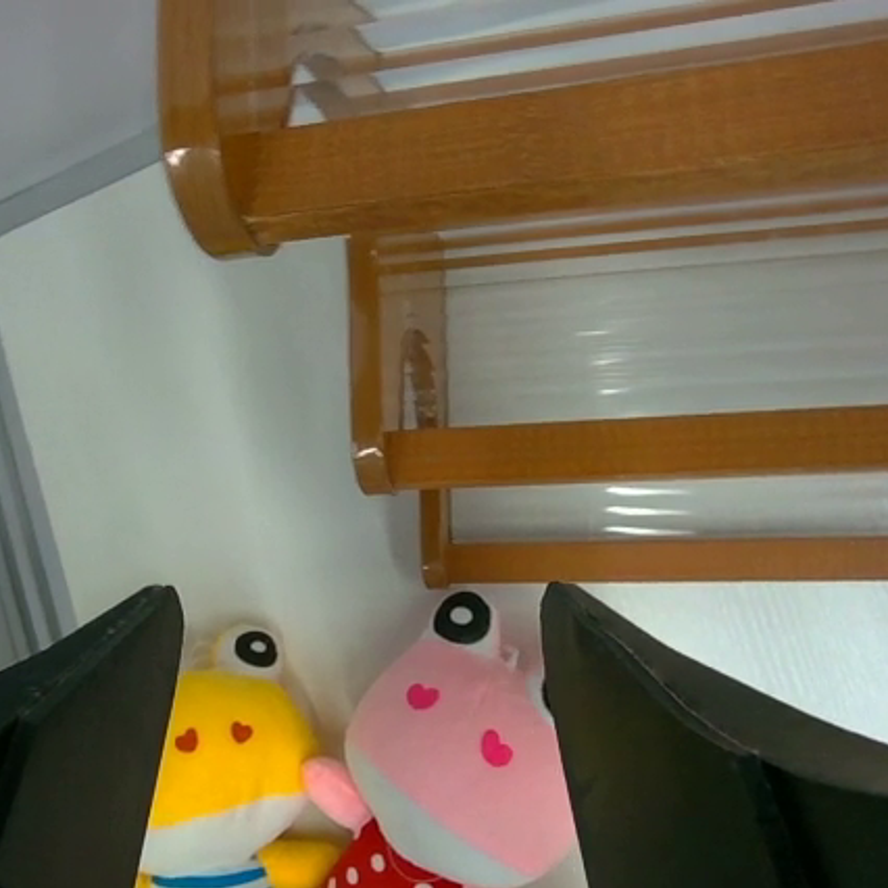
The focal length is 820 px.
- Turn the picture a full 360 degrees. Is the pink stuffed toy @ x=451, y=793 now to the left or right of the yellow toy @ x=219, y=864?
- right
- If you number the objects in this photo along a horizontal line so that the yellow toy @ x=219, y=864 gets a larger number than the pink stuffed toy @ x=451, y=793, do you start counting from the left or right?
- right
